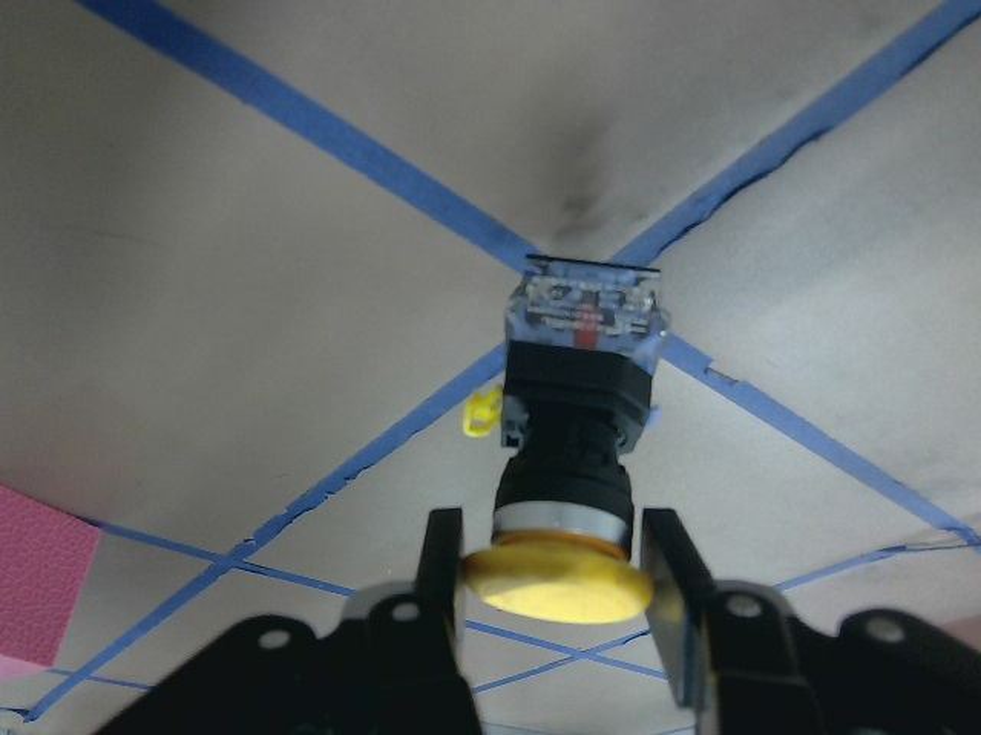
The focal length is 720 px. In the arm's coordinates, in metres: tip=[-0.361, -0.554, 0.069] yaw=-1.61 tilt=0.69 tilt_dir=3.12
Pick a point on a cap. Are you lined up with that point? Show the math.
Cap: at (554, 582)
Going straight down, the gripper lands at: (554, 539)
Error right in the image ≈ -0.002 m
Error up in the image ≈ 0.019 m (measured parallel to the ground, though from here the point appears below the landing spot)
Image right, in the arm's axes = (cos(yaw), sin(yaw)) = (cos(-1.61), sin(-1.61)) = (-0.039, -0.999)
Image up, in the arm's axes = (-sin(yaw), cos(yaw)) = (0.999, -0.039)
Move = error right * image right + error up * image up = -0.002 * (-0.039, -0.999) + 0.019 * (0.999, -0.039) = (0.019, 0.001) m
Goal = tip + move = (-0.361, -0.554) + (0.019, 0.001) = (-0.342, -0.553) m
Distance to move = sqrt(0.019^2 + 0.001^2) = 0.019 m
Lined up (within 0.02 m)? 0.019 < 0.02, so yes
